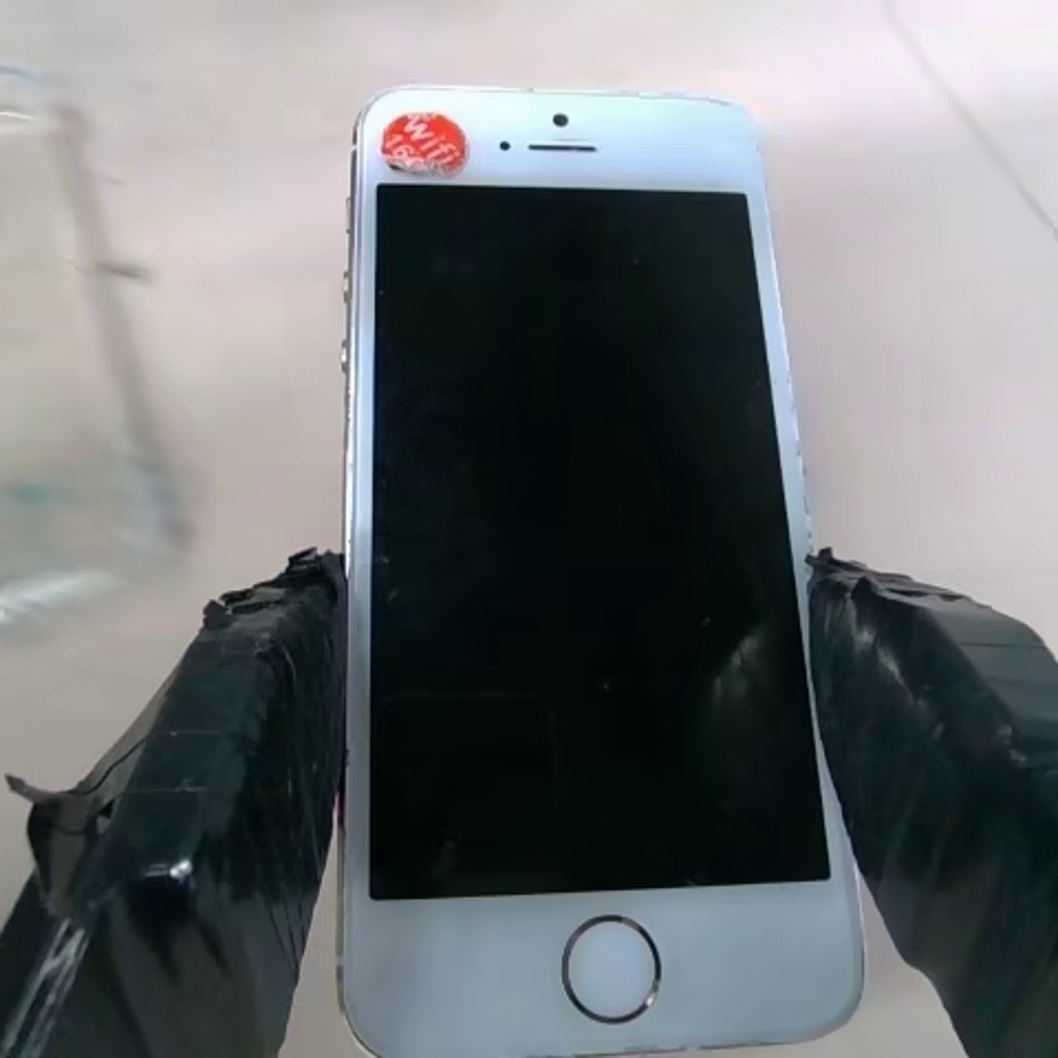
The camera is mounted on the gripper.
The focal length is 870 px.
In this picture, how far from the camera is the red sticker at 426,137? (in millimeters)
118 millimeters.
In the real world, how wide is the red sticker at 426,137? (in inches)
Looks like 0.4 inches.
